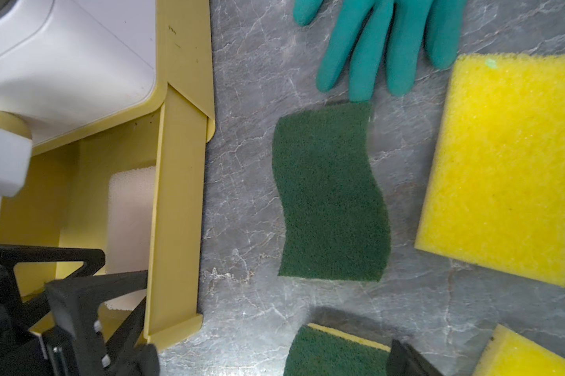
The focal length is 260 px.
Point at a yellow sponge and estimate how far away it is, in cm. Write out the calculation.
Pixel: (523, 115)
Edge pixels: (492, 268), (538, 56)
Size in the image = sqrt((538 - 492)^2 + (268 - 56)^2) = 217 px
Real size ≈ 11.5 cm
Distance = focal length * real size / size in the image = 260 * 11.5 / 217 = 13.8 cm
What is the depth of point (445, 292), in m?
0.166
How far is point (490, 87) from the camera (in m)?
0.154
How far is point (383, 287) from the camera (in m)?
0.178
